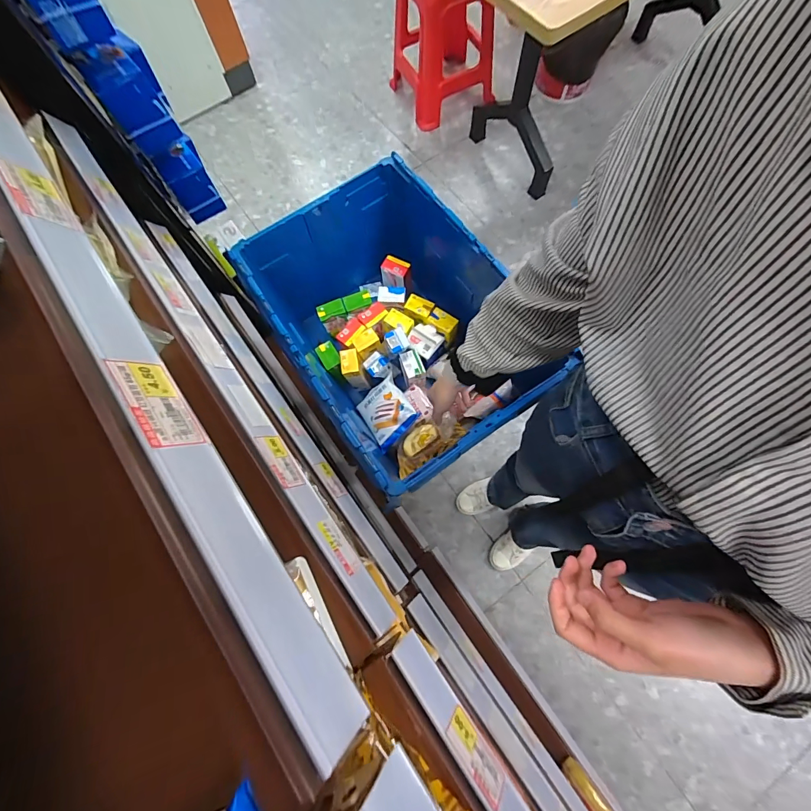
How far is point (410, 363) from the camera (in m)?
0.851
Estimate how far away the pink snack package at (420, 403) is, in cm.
84.9
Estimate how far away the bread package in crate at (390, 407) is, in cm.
86.6
